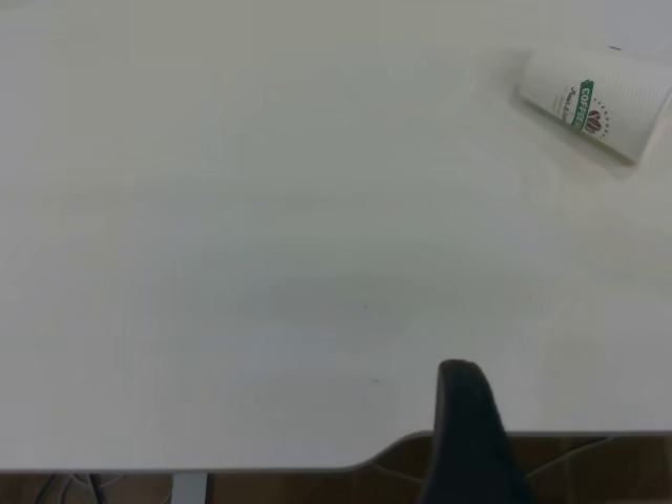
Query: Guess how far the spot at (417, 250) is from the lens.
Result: Around 0.512 m
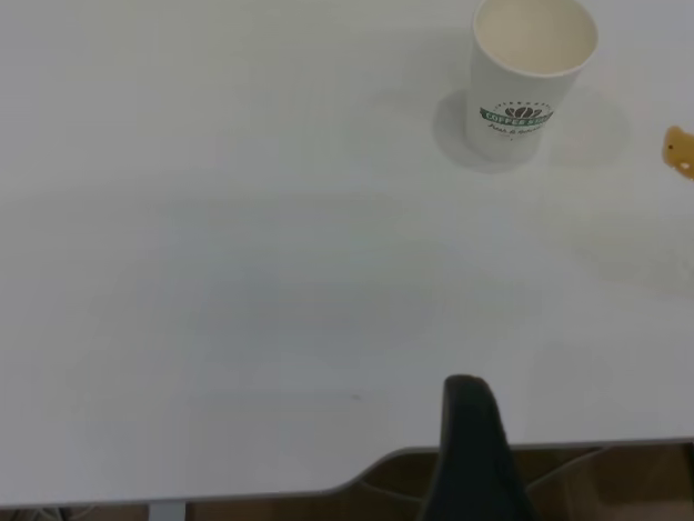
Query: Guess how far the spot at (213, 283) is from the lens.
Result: Around 0.498 m
